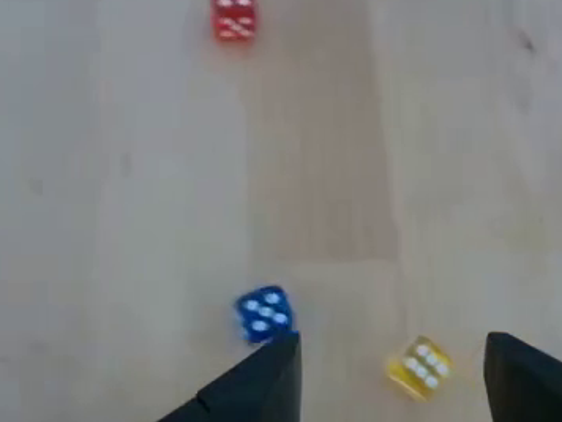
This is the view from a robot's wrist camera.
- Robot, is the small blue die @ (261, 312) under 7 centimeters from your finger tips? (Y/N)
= Y.
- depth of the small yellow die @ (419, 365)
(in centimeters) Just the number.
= 15.4
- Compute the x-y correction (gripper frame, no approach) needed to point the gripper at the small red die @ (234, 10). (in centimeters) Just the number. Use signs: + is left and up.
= (4.8, 7.9)
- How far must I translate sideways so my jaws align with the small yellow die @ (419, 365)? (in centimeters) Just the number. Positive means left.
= -1.3
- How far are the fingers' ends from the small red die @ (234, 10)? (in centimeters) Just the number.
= 14.0
